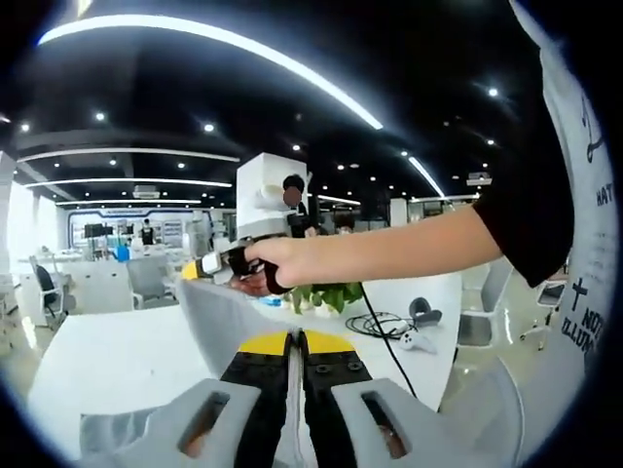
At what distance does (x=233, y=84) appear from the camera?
77.05 inches

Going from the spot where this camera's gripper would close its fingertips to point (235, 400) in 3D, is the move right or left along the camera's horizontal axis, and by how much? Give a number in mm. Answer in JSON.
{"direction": "left", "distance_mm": 20}

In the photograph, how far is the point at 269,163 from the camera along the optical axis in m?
3.625

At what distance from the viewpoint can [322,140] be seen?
139.30 inches

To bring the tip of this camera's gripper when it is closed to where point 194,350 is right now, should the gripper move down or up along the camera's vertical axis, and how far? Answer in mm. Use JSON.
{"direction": "down", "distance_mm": 327}

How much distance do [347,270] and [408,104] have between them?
332.2 centimetres

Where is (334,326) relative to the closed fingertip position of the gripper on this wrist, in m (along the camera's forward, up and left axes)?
(0.655, -0.310, -0.124)

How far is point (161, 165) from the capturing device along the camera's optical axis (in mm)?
3694

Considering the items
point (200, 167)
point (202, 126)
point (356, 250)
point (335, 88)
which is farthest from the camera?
point (200, 167)

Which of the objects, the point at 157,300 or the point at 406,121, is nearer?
the point at 157,300

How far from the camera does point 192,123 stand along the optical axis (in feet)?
8.300

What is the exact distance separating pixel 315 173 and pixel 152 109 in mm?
3862

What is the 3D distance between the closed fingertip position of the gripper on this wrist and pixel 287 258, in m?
0.108

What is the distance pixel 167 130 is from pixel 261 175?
1929 mm

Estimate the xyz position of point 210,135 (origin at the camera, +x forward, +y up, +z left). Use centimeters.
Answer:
(296.3, 175.1, 160.6)

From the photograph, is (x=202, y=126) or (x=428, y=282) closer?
(x=428, y=282)

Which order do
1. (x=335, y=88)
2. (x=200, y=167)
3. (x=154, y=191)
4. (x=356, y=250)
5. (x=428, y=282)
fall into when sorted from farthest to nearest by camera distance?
(x=154, y=191) > (x=200, y=167) > (x=335, y=88) > (x=428, y=282) > (x=356, y=250)

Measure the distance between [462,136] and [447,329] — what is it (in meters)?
4.227

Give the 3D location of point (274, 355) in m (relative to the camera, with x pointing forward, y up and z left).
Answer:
(0.083, -0.054, 0.014)

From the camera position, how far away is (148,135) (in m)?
2.424

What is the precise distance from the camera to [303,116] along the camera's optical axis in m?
2.809

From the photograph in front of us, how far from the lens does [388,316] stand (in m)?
0.813

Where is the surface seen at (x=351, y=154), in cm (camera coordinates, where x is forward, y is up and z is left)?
(400.9, 173.5, -99.6)

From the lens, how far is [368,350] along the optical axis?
1.876 ft

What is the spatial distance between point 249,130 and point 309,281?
11.422 feet

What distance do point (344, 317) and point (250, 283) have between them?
697mm

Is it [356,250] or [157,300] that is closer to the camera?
[356,250]
